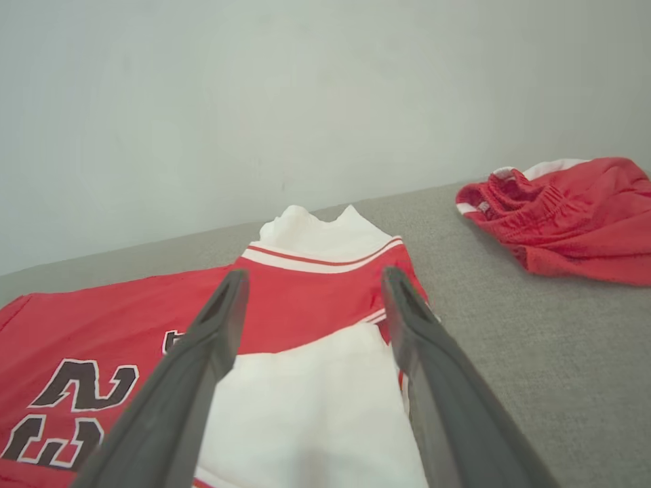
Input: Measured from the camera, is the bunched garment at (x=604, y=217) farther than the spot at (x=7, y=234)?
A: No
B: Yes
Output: A: No
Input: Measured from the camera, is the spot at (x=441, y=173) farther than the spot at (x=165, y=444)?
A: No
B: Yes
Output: B: Yes
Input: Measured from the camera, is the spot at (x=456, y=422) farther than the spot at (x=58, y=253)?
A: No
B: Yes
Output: A: No
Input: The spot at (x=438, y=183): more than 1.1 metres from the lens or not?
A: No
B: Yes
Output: A: No
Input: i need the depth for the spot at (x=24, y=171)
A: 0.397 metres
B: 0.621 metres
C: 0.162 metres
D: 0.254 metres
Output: B: 0.621 metres
